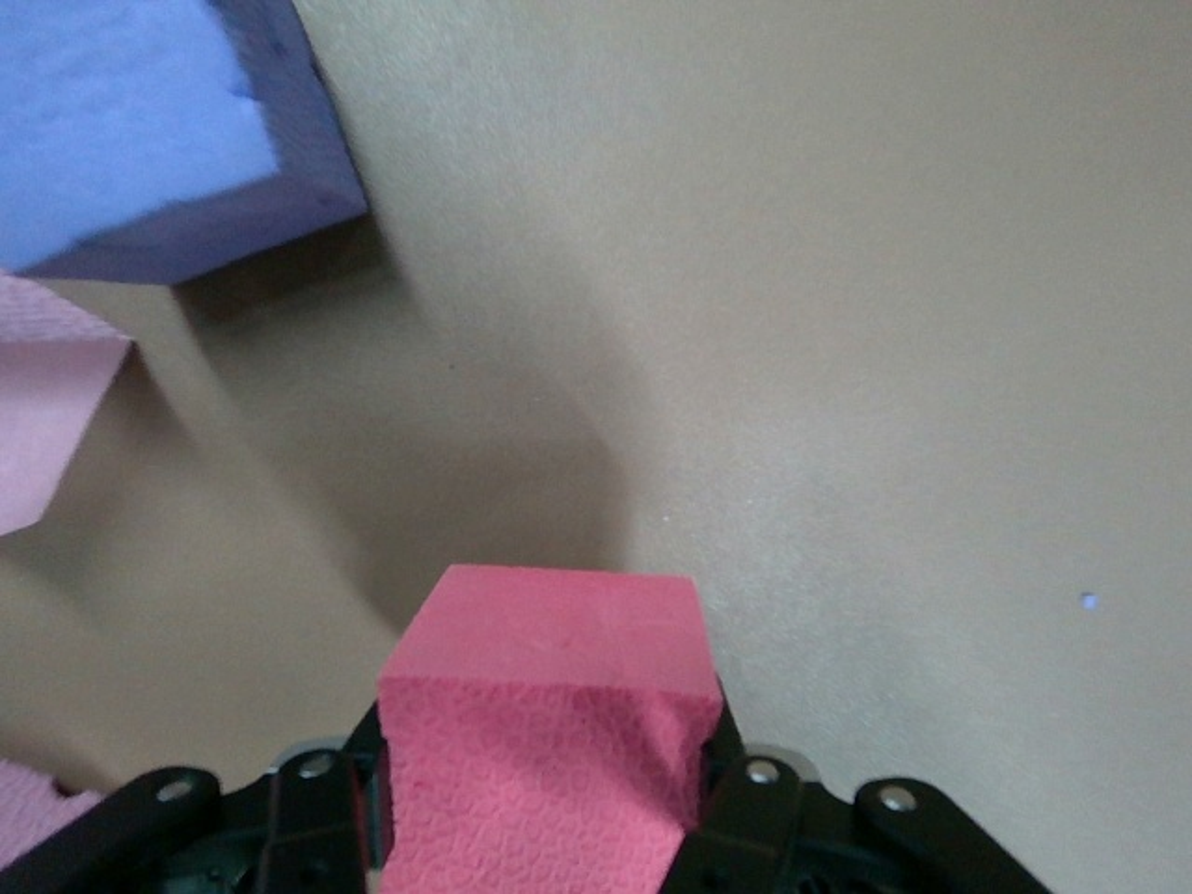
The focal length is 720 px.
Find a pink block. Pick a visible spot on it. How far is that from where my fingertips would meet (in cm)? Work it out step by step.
Where the fingertips would meet: pixel (556, 728), depth ≈ 16.4 cm
Pink block: pixel (552, 697), depth ≈ 12.4 cm
Ahead = object depth - fingertip depth = 12.4 - 16.4 = -4.0 cm
Right of the fingertips ≈ 0.2 cm
Down from the fingertips ≈ -2.1 cm
Straight-line distance = √(ahead² + right² + down²) = √((-4.0)² + 0.2² + (-2.1)²) = 4.5 cm
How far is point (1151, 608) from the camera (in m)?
0.226
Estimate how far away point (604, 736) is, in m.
0.125
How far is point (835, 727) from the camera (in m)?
0.230
